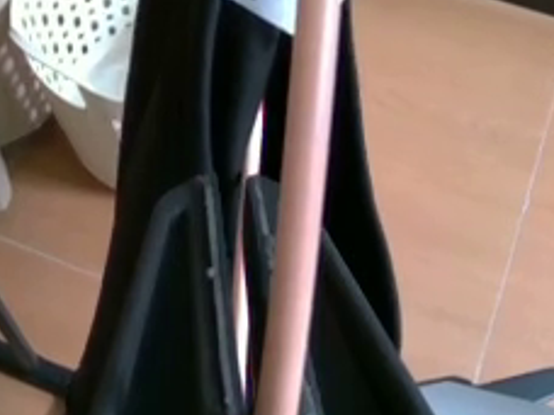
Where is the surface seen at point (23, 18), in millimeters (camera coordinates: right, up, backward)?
(-369, 276, -1118)

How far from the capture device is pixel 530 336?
121.8 cm

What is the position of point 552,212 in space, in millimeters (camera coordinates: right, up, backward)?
(433, -8, -1330)

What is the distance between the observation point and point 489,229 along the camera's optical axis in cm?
131.0

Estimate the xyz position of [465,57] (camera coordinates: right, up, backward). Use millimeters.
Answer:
(331, 272, -1494)

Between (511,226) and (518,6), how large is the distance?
0.47 metres

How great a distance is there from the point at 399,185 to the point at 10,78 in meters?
0.65

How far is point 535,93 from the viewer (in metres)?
1.46

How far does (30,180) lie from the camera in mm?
1299

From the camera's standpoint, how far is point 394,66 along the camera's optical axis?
147.9 centimetres

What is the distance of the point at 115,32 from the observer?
133.5 cm

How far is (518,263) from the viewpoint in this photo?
4.200 ft

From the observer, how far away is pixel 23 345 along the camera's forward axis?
3.402 feet

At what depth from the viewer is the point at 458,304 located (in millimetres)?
1238
